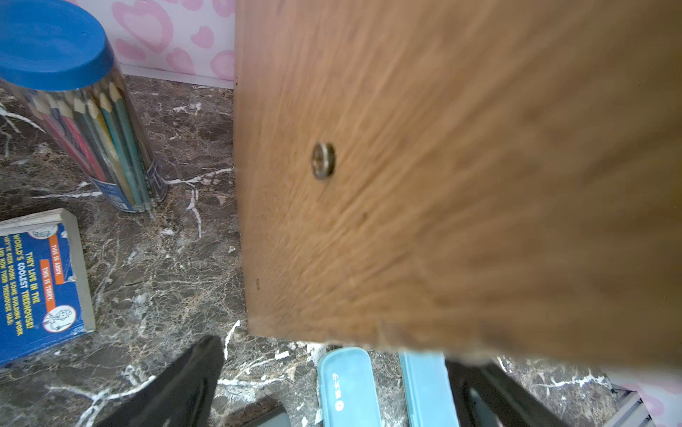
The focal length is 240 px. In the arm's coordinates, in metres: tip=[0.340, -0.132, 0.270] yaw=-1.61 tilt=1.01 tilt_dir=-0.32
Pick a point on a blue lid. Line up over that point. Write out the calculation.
Blue lid: at (55, 51)
Where the gripper would land: (253, 346)
Error right in the picture ≈ -0.171 m
Error up in the picture ≈ 0.160 m
Picture right, in the arm's axes = (cos(yaw), sin(yaw)) = (cos(-1.61), sin(-1.61)) = (-0.039, -0.999)
Picture up, in the arm's axes = (-sin(yaw), cos(yaw)) = (0.999, -0.039)
Move = error right * picture right + error up * picture up = -0.171 * (-0.039, -0.999) + 0.160 * (0.999, -0.039) = (0.167, 0.165) m
Target = tip + move = (0.340, -0.132) + (0.167, 0.165) = (0.507, 0.033) m
Distance to move = sqrt(0.167^2 + 0.165^2) = 0.235 m
Lined up before moving (within 0.02 m)? 0.235 >= 0.02, so no
